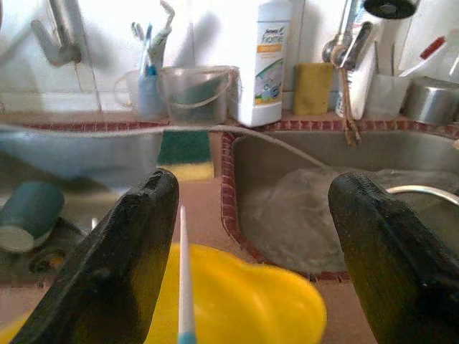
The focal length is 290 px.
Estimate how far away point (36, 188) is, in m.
0.471
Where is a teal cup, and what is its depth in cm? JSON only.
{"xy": [26, 216], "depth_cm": 43.6}
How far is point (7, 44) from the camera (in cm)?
50.1
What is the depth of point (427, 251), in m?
0.061
